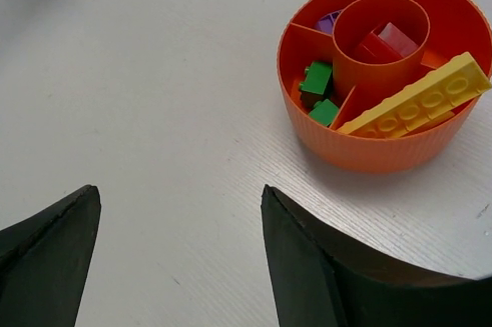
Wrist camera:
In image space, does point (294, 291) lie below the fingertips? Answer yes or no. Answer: Yes.
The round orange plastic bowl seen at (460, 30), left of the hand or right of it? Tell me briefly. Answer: Easy: right.
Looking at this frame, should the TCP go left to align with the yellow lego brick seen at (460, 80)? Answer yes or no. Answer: No.
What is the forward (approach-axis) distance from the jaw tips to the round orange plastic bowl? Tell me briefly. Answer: 18.4 cm or so.
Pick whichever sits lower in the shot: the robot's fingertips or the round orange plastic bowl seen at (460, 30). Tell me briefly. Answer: The robot's fingertips are lower in the shot.
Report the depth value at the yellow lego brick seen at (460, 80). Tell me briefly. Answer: Roughly 24.9 cm from the viewpoint.
